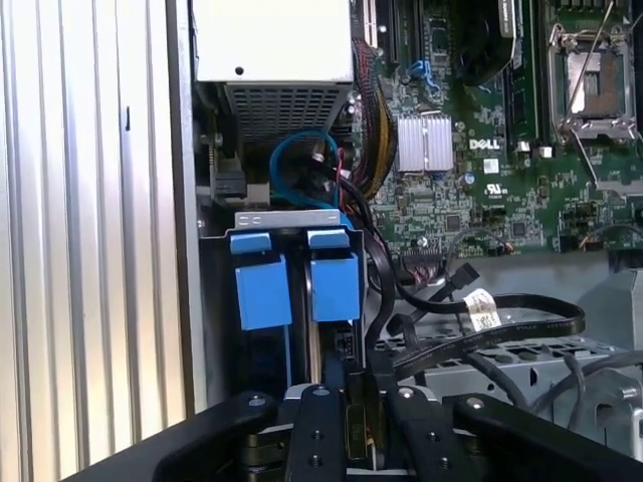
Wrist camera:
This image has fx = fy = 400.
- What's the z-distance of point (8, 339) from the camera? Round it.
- about 29cm
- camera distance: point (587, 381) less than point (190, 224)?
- no
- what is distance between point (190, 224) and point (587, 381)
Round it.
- about 22cm
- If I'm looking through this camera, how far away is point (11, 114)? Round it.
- about 29cm
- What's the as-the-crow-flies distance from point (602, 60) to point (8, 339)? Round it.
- about 53cm
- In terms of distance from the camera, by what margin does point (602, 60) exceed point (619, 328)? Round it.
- about 7cm
